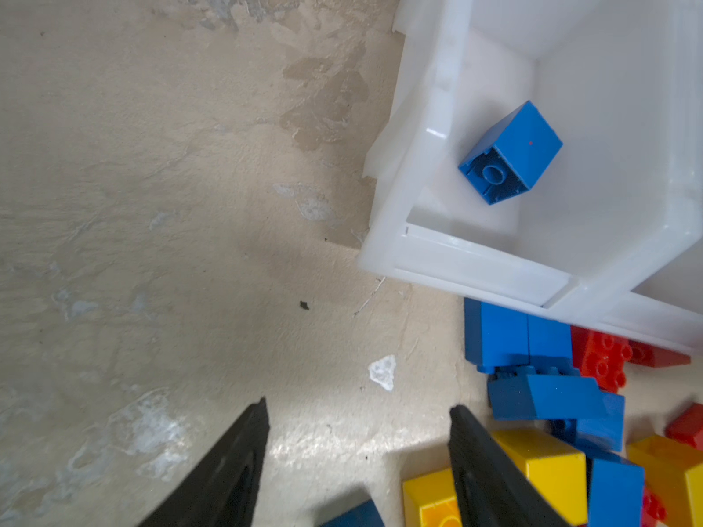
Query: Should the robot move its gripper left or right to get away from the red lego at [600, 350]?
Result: left
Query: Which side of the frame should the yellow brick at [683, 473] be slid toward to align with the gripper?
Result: left
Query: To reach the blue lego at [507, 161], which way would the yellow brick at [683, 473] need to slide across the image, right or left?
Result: left
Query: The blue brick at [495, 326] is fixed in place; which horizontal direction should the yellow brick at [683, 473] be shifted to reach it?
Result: left
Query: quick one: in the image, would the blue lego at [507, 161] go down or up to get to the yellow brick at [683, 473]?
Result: down
